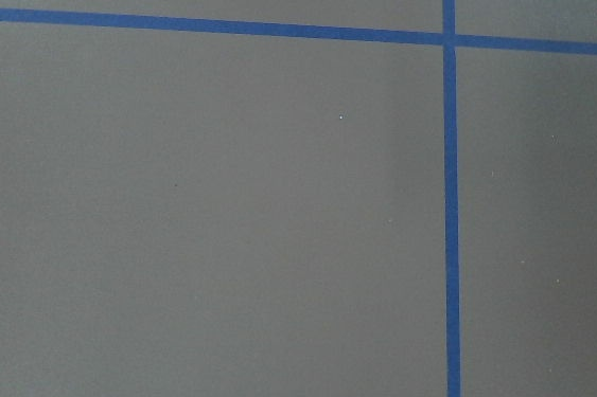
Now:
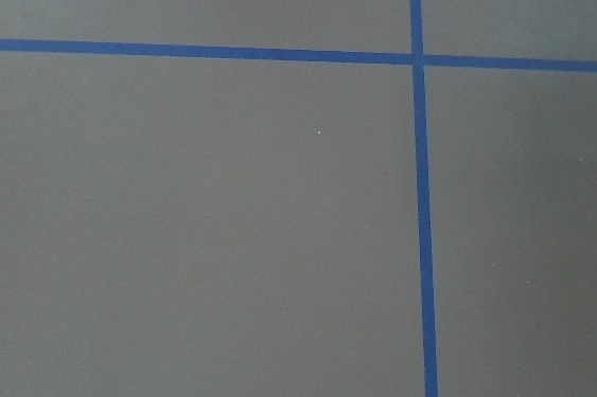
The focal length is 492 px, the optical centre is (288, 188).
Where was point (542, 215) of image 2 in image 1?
[575, 210]
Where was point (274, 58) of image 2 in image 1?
[294, 35]
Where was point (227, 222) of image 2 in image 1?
[242, 213]
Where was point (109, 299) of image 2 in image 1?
[117, 293]
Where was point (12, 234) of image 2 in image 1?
[11, 222]
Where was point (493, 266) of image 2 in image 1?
[522, 263]
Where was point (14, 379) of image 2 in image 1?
[16, 376]
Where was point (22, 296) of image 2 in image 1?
[24, 289]
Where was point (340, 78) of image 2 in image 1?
[366, 59]
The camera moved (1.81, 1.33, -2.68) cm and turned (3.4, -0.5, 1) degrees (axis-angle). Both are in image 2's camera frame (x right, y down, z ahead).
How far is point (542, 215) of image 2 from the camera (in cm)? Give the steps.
In image 1: (575, 210)
Lens distortion: small
With the camera's turn undone = (575, 210) rotated by (-3.4, 0.5, -1) degrees = (583, 234)
Disparity in x = 583 − 542 = 41 px
Pixels from centre = 583 − 288 = 295 px
Depth = (focal length × move right − pixels from centre × move ahead) ÷ disparity = (492 × 1.81 − 295 × (-2.68)) ÷ 41 = (890.52 − (-790.6)) ÷ 41 = 1681.12 ÷ 41 = 41.0 cm
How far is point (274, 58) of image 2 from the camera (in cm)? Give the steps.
In image 1: (294, 35)
Lens distortion: small
With the camera's turn undone = (294, 35) rotated by (-3.4, 0.5, -1) degrees = (296, 66)
Disparity in x = 296 − 274 = 22 px
Pixels from centre = 296 − 288 = 8 px
Depth = (focal length × move right − pixels from centre × move ahead) ÷ disparity = (492 × 1.81 − 8 × (-2.68)) ÷ 22 = (890.52 − (-21.44)) ÷ 22 = 911.96 ÷ 22 = 41.5 cm
